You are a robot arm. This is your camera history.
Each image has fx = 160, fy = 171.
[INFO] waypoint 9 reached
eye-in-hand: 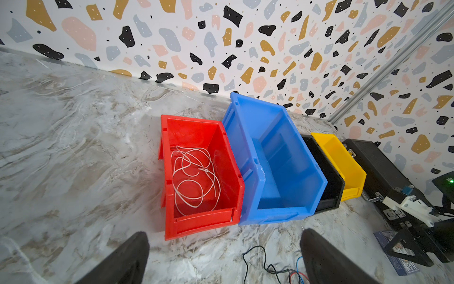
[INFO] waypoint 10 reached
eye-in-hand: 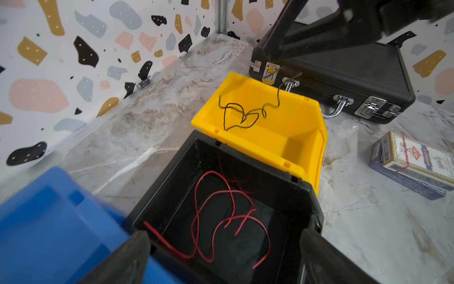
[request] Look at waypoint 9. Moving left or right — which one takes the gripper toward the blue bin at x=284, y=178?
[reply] right
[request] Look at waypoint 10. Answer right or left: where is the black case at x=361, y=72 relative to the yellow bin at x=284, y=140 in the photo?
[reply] right
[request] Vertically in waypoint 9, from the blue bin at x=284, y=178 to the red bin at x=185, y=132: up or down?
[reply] up
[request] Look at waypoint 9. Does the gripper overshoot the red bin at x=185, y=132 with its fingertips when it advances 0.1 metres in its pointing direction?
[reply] no
